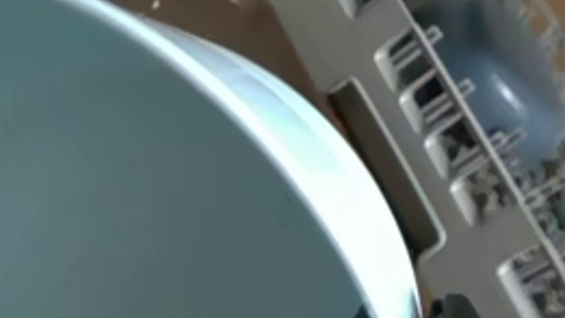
Measured from the camera, the point at x=496, y=102 is 604 mm away.
Between the point at x=81, y=167 and the point at x=468, y=148, the greater distance from the camera belongs to the point at x=468, y=148.
The camera sees the point at x=55, y=63 at a depth of 124 mm.
From the viewpoint of this photo, the point at x=286, y=29 is 590 mm away.
The camera depth at the point at x=349, y=63 is 560 mm.
Measured from the camera, the point at x=548, y=130 is 639 mm away.
